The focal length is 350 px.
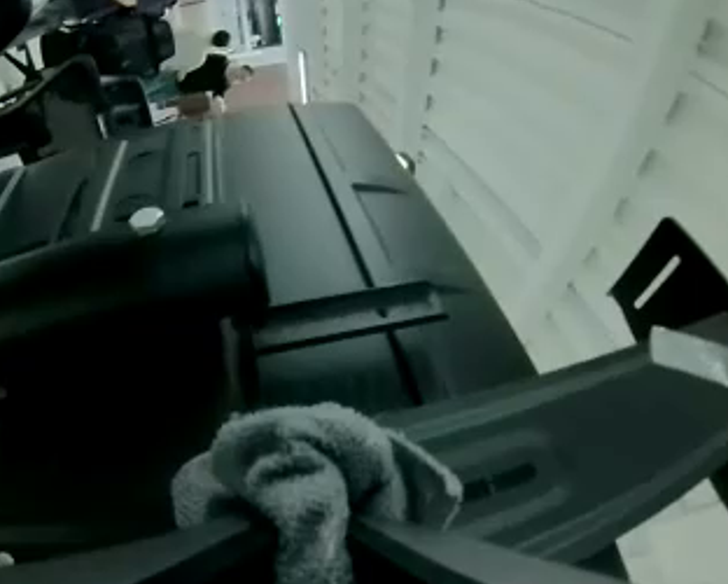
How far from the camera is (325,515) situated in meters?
0.08

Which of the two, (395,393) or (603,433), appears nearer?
(603,433)

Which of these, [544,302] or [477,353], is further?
[544,302]

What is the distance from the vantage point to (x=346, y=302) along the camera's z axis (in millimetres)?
233

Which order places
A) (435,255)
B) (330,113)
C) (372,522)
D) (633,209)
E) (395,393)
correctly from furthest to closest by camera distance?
(633,209)
(330,113)
(435,255)
(395,393)
(372,522)

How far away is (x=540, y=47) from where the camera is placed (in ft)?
4.86

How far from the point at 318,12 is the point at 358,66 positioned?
1442 millimetres

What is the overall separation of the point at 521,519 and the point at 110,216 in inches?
11.00

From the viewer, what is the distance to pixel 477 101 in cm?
206.1

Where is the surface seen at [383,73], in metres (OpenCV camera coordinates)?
(0.225, -2.067, 3.123)

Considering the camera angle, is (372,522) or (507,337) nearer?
(372,522)

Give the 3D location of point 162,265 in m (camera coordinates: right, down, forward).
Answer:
(-0.076, -0.012, 0.120)

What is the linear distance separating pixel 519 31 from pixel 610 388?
6.873 ft

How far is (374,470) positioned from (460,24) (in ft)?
8.62

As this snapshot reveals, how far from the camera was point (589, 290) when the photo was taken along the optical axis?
1566mm

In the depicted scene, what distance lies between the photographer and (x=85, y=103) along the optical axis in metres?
0.88

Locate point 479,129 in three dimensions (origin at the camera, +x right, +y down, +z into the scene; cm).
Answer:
(72.7, -101.1, 210.7)

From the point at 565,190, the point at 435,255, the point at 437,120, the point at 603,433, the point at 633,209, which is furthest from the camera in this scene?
the point at 437,120

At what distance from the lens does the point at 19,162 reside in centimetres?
86.3

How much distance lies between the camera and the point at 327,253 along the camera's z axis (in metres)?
0.31

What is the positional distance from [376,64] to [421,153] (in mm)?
1167

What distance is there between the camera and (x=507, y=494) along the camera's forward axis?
11.2 centimetres

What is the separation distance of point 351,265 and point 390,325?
9.5cm
